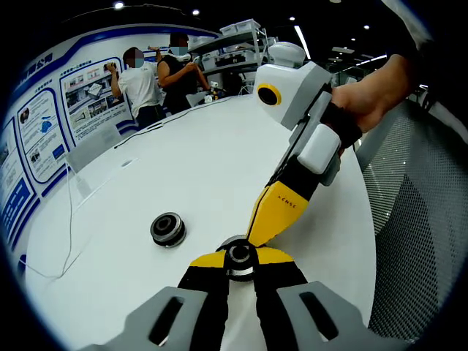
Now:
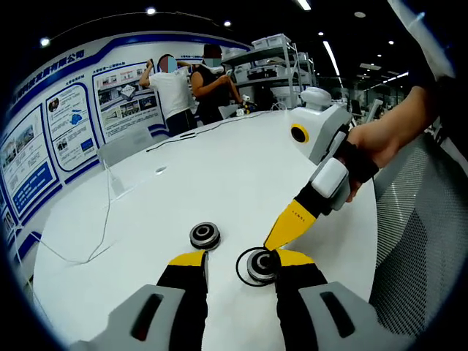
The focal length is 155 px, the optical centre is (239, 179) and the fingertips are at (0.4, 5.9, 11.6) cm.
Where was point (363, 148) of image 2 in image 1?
[349, 111]
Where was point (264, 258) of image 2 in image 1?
[242, 249]
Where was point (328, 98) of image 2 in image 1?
[302, 54]
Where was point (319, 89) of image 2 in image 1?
[290, 44]
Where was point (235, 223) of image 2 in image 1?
[202, 211]
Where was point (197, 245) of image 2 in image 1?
[159, 241]
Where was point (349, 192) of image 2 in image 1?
[338, 164]
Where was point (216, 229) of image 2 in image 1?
[178, 220]
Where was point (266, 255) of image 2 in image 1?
[245, 247]
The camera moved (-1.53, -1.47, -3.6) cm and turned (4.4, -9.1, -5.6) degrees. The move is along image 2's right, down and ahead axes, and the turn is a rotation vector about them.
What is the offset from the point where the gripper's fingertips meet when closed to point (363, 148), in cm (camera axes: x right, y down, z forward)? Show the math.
In image 1: (349, 111)
Lens distortion: too large to triangulate
Depth ≈ 12.8 cm
Right of the camera ≈ 13.6 cm
Down from the camera ≈ -3.5 cm
From the fingertips = (right, down, depth) - fingertips = (13.6, -3.5, 12.8) - (0.4, 5.9, 11.6) = (13.2, -9.4, 1.2) cm
Would closing now pinch that exact spot? no
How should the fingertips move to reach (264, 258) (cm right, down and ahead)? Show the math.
In image 1: (242, 249)
Lens distortion: too large to triangulate
Depth ≈ 15.1 cm
Right of the camera ≈ 2.8 cm
Down from the camera ≈ 8.5 cm
From the fingertips = (right, down, depth) - fingertips = (2.8, 8.5, 15.1) - (0.4, 5.9, 11.6) = (2.4, 2.6, 3.5) cm
Would closing now pinch that exact spot? no
